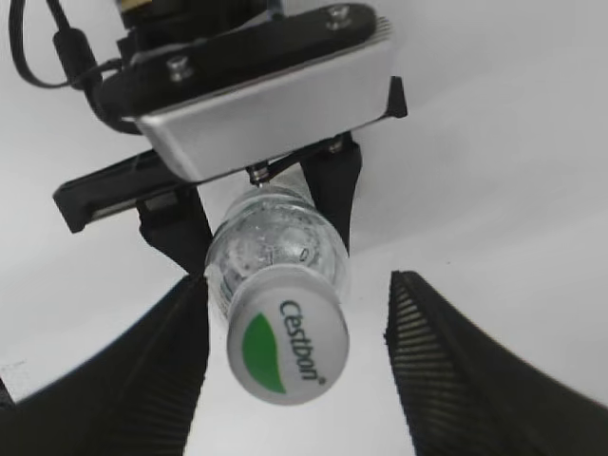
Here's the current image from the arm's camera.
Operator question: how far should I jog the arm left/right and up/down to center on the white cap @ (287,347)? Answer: left 4 millimeters, down 3 millimeters
